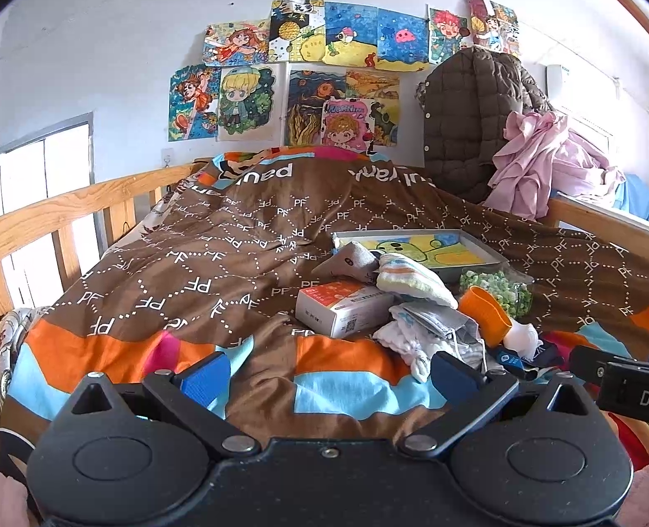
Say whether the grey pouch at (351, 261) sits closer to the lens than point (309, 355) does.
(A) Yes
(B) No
(B)
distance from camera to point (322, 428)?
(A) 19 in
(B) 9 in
(B)
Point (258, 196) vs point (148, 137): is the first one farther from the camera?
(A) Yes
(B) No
(B)
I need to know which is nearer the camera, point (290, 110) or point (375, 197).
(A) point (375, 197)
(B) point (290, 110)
(A)
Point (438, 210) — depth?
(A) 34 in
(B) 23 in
(A)
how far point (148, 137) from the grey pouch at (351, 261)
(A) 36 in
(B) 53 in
(B)
